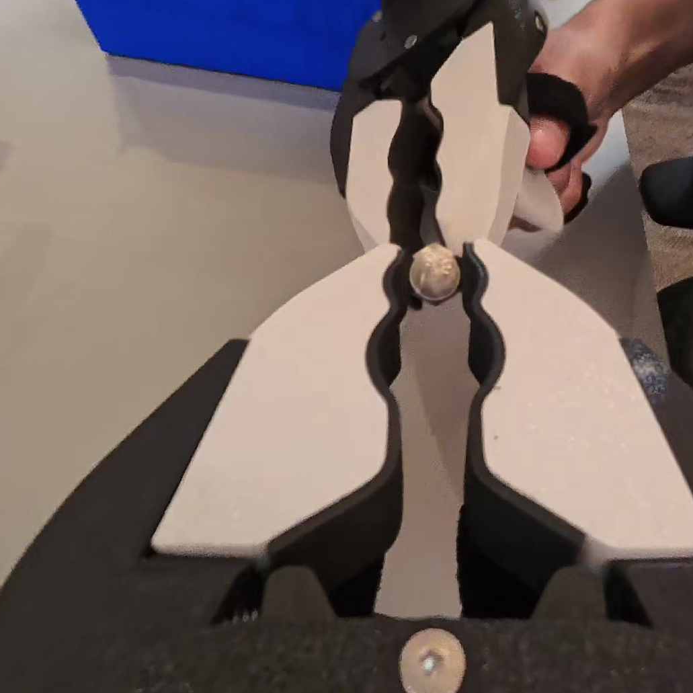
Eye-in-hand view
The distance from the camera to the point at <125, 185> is 39 centimeters.
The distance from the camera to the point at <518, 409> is 8 centimeters.
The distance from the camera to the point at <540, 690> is 5 centimeters.
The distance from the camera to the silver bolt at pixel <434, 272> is 13 centimeters.
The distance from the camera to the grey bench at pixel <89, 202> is 38 centimeters.
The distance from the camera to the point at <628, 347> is 9 centimeters.
